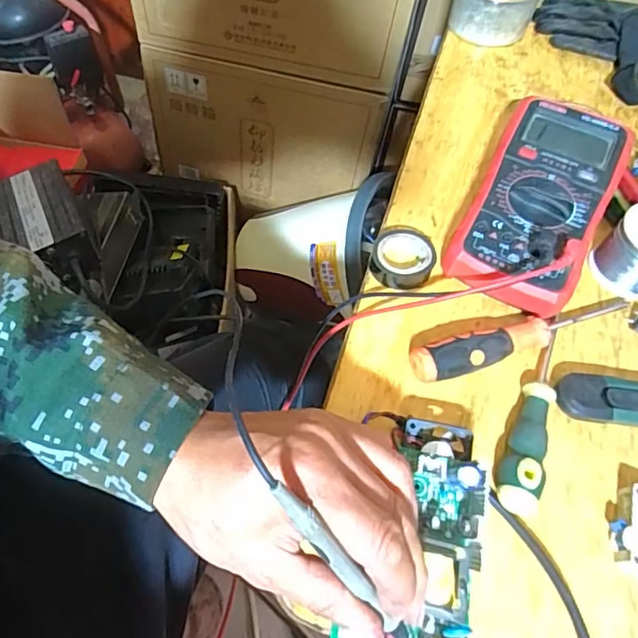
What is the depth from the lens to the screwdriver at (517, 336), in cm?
37.0
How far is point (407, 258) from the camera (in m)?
0.404
